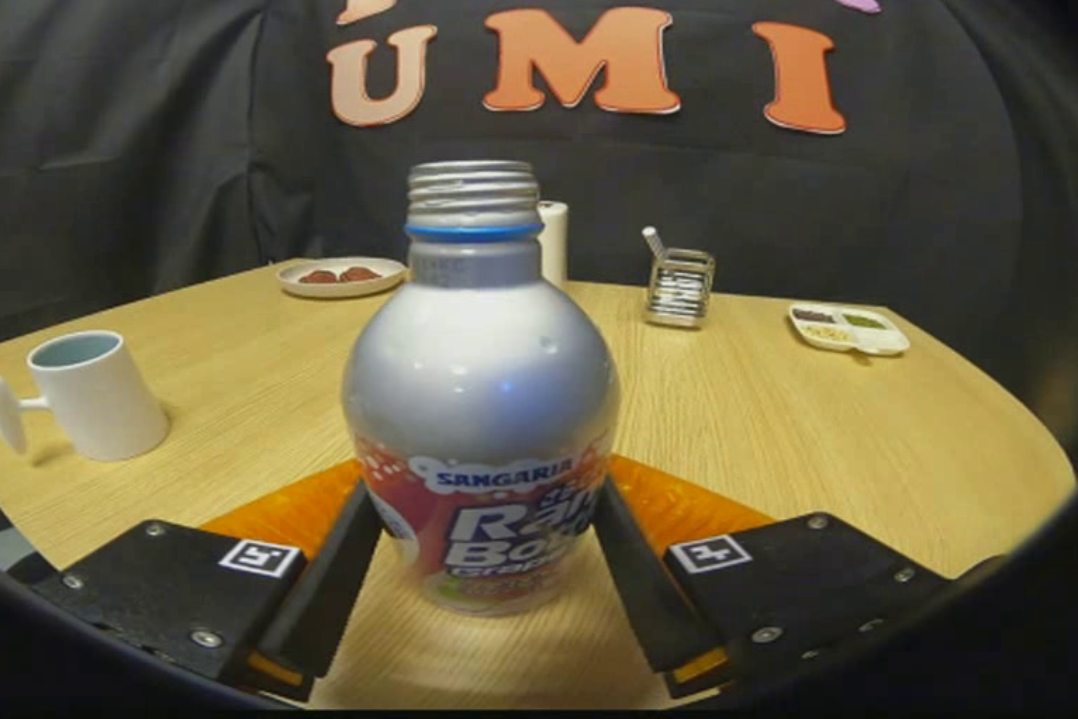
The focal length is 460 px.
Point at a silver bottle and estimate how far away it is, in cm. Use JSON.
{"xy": [477, 393], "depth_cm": 8.5}
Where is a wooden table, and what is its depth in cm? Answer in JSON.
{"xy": [798, 435], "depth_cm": 28.4}
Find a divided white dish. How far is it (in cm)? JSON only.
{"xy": [847, 327], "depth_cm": 44.3}
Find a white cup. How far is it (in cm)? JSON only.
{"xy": [97, 393], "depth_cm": 22.1}
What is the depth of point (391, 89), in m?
0.887
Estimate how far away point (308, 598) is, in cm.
6.6
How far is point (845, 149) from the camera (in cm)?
58.0
